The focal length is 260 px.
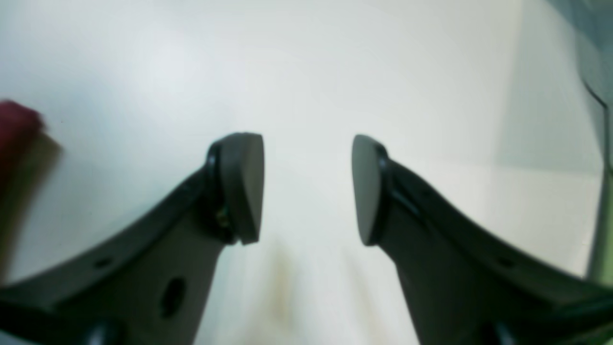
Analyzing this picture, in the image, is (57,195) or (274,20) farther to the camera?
(274,20)

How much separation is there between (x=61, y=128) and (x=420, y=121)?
10.23 inches

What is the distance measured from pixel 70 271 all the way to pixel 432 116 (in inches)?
10.06

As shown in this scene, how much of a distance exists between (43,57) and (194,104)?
0.093 m

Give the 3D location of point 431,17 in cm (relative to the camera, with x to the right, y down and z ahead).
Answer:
(12.6, -15.8, 26.6)

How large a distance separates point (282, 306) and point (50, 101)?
190 mm

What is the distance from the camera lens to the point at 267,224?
176mm

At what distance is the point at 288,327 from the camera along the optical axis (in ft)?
0.545

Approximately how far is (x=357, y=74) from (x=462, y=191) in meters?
0.137

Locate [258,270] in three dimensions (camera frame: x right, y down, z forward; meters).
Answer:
(-0.031, 0.063, 0.168)

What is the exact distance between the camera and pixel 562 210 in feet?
0.860

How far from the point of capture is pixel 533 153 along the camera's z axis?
266 mm

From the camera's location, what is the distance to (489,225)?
23.0 cm

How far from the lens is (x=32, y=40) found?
161mm

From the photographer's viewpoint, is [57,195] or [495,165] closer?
[57,195]

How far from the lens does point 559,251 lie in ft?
0.815

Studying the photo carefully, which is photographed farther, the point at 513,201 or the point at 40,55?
the point at 513,201

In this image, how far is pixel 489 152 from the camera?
0.248m

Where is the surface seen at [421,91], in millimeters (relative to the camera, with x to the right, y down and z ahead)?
(105, -74, 240)

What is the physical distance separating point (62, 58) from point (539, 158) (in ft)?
1.352

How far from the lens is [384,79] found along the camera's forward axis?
23.1 cm
